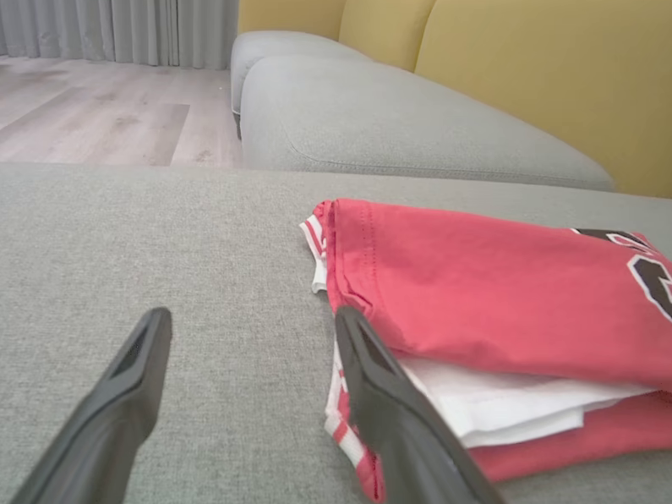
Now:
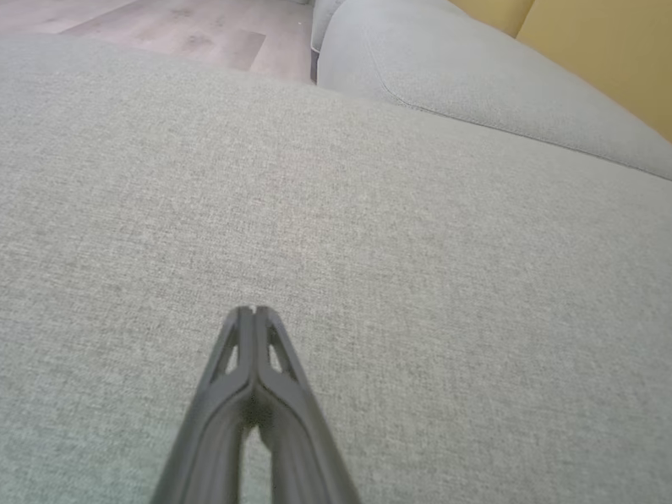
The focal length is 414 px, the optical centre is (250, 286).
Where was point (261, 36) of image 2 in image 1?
[186, 107]
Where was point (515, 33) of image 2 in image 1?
[412, 67]
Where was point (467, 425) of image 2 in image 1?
out of view
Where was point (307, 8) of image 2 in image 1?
[225, 73]
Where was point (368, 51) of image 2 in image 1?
[275, 113]
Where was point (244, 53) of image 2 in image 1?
[172, 125]
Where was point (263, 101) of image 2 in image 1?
[154, 205]
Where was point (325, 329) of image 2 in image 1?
[208, 466]
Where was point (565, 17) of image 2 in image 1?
[452, 46]
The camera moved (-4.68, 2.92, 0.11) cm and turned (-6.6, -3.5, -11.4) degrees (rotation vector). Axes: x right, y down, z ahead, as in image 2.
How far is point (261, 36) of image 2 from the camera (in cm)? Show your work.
Same point in image 1: (186, 107)
Lens distortion: small
With the camera's turn undone = (186, 107) rotated by (6.6, 3.5, 11.4) degrees = (252, 41)
Parallax in x = 252 - 261 = -9 px, too small to triangulate
Depth by eye ≈ 202.3 cm
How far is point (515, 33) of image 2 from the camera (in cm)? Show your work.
Same point in image 1: (412, 67)
Lens distortion: too large to triangulate
Depth by eye ≈ 136.6 cm
